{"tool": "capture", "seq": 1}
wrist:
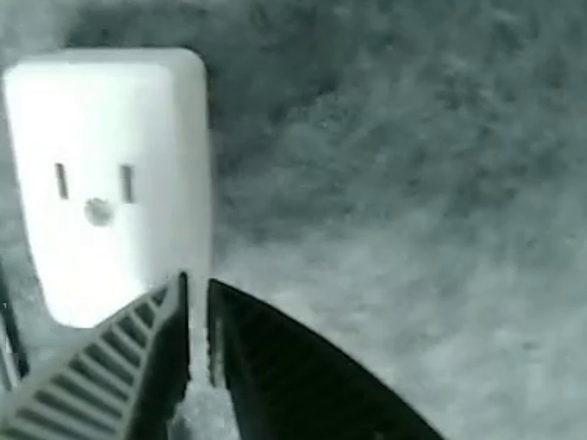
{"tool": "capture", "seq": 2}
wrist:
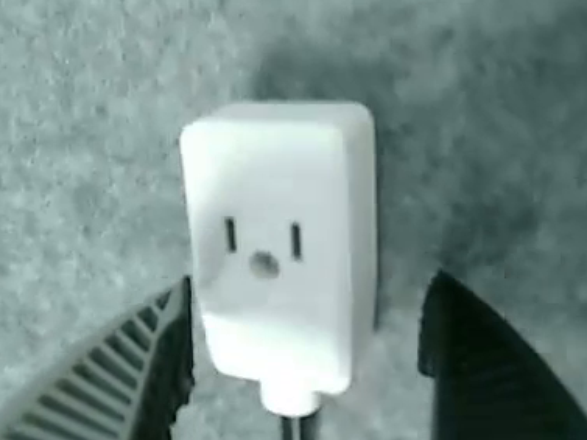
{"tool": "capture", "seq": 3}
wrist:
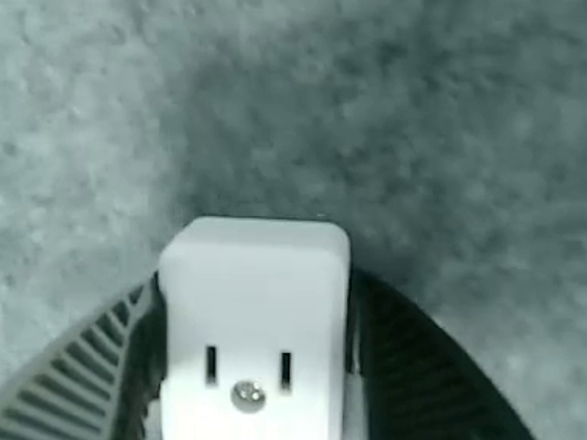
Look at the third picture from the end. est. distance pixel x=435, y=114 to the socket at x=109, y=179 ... 6.7 cm
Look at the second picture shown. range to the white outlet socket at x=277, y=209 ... 13.3 cm
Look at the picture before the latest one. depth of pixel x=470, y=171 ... 15.0 cm
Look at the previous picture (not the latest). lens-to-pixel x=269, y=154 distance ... 13.0 cm
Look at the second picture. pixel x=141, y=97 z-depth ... 16.4 cm
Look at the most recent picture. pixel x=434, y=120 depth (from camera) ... 14.0 cm
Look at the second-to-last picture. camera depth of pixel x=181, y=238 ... 17.3 cm
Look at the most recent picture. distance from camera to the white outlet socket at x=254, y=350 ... 12.1 cm
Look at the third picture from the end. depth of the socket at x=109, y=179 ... 13.5 cm
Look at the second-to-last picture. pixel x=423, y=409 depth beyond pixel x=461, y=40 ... 2.7 cm
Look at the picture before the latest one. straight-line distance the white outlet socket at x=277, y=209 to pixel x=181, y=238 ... 4.7 cm
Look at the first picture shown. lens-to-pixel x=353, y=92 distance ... 14.5 cm
